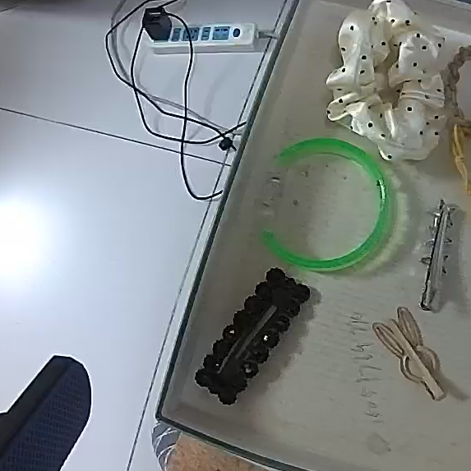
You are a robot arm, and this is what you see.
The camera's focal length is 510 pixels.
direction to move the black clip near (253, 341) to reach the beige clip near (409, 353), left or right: right
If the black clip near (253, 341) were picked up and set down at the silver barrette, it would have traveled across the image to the right.
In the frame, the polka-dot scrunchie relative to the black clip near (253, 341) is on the right.
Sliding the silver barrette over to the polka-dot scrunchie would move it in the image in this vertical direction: up.
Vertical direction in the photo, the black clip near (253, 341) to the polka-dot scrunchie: up.
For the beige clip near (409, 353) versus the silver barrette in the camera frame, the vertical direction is down.
